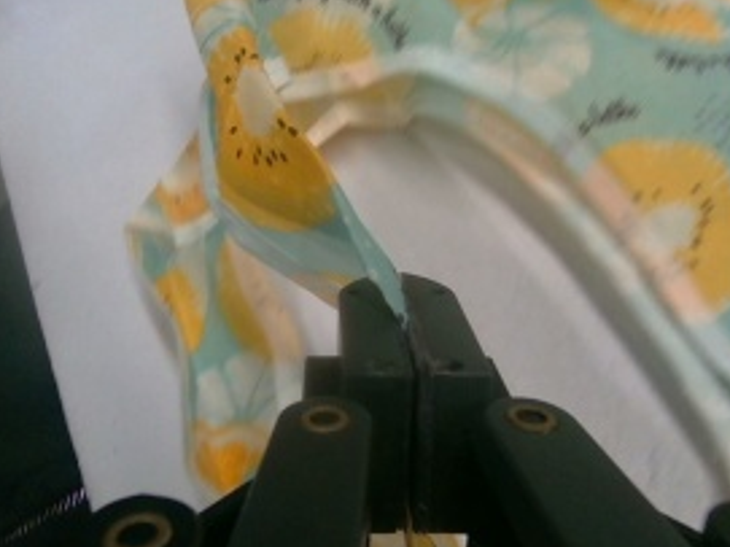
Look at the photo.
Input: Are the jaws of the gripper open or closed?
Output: The jaws are closed.
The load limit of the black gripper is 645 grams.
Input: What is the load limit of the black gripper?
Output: 645 grams
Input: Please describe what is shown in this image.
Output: A black robotic gripper holds part of a teal item printed with yellow fruit slices above a white surface.
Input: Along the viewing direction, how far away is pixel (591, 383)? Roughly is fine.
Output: About 14 cm.
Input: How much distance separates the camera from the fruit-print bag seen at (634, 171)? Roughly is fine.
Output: About 15 cm.
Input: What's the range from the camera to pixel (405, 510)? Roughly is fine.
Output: About 8 cm.
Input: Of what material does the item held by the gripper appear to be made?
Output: It appears to be made of thin, flexible fabric or a similar sheet material.
